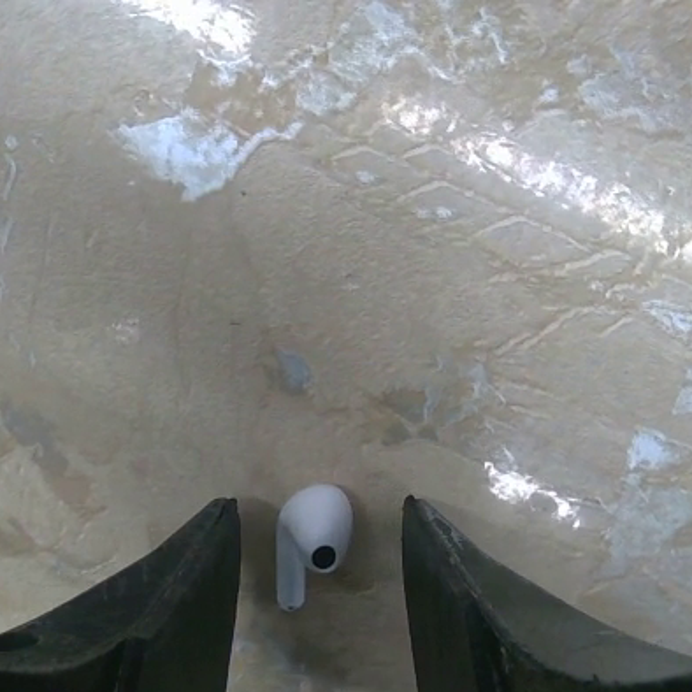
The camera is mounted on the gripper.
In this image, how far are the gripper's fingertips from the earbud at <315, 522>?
0.3 cm
